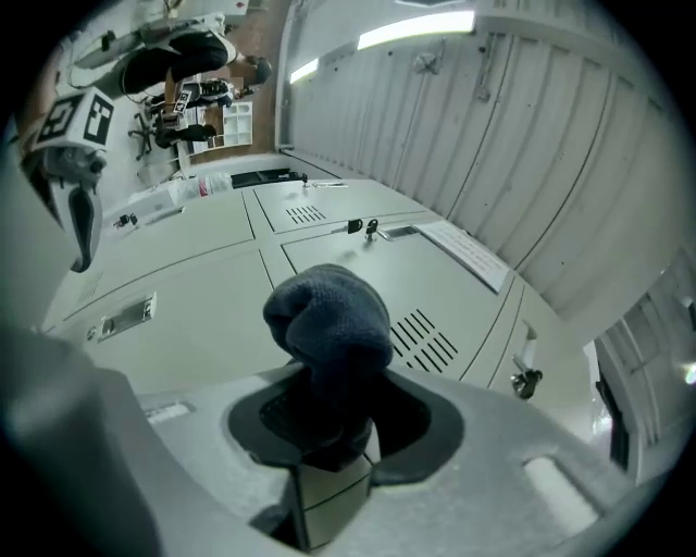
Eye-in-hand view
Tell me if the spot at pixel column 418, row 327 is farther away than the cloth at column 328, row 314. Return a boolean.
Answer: true
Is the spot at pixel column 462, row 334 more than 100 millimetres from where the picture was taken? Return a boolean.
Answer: true
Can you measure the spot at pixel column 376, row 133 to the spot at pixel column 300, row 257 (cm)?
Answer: Best guess: 230.8 centimetres.
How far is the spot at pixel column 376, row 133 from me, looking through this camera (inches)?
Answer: I'd say 64.2 inches.
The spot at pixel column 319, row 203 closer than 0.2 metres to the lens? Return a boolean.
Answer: false
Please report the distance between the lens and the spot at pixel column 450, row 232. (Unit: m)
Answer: The spot at pixel column 450, row 232 sits about 0.365 metres away.
